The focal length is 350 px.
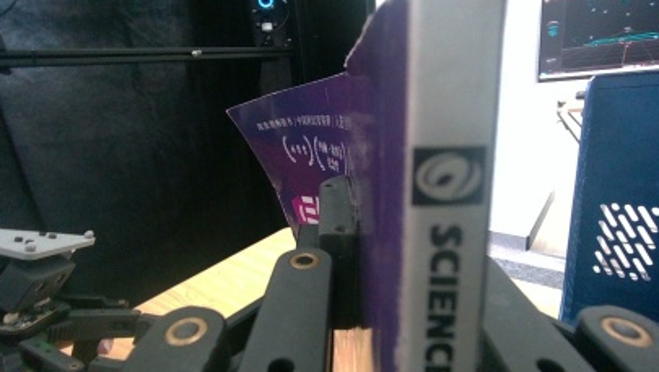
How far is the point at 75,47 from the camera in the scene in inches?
41.41

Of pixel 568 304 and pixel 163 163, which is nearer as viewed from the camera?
pixel 568 304

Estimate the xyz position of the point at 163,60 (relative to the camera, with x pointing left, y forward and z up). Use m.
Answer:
(0.542, 1.155, 0.410)

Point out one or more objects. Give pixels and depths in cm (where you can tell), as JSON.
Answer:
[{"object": "file rack", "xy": [625, 200], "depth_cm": 35.8}, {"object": "book", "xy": [445, 190]}]

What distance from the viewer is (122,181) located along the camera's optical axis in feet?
3.872

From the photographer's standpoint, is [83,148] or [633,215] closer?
[633,215]

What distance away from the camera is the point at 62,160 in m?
1.057

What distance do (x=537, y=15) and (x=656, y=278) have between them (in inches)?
60.60

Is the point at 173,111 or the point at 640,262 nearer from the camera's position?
the point at 640,262

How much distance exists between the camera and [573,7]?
4.725 feet

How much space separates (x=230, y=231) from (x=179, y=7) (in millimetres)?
888

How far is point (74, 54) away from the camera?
3.170 feet

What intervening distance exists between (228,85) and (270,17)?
1.120 ft

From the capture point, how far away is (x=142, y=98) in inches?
46.62

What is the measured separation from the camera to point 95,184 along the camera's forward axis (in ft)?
3.693

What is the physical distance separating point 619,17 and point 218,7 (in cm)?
157.8

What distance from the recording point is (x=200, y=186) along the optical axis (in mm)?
1396

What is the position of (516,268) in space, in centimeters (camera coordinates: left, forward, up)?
(-85.1, 159.2, -37.8)
